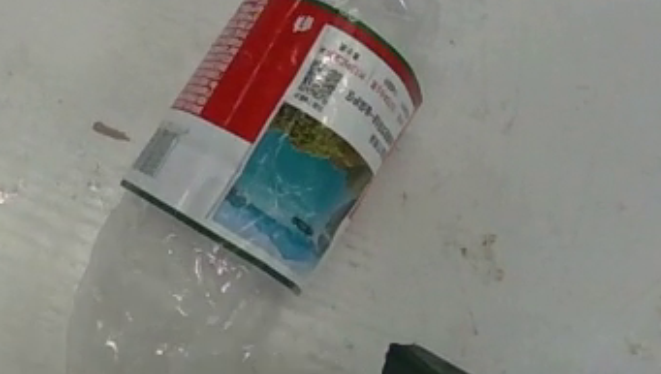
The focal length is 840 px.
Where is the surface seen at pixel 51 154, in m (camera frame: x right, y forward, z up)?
(-0.089, 0.260, 0.011)

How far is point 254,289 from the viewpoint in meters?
0.263

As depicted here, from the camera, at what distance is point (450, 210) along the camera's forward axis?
28.2 centimetres

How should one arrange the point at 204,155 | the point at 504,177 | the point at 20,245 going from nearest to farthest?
the point at 204,155 < the point at 20,245 < the point at 504,177

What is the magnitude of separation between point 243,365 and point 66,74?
109 millimetres

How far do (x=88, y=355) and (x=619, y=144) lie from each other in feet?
0.602

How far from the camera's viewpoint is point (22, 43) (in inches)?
10.35

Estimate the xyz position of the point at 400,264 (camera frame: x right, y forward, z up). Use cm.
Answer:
(2.1, 27.6, -2.5)

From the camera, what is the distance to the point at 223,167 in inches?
8.41

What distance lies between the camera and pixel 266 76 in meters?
0.216

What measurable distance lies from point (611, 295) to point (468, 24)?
0.322 ft

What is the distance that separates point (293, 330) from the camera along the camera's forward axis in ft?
0.874

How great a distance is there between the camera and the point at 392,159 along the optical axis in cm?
28.0

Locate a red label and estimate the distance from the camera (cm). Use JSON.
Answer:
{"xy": [282, 132], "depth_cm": 21.3}

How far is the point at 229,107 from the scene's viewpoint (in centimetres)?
21.7

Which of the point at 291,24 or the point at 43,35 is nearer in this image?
the point at 291,24

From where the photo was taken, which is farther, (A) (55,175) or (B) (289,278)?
(A) (55,175)

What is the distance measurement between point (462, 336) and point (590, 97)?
8.8cm
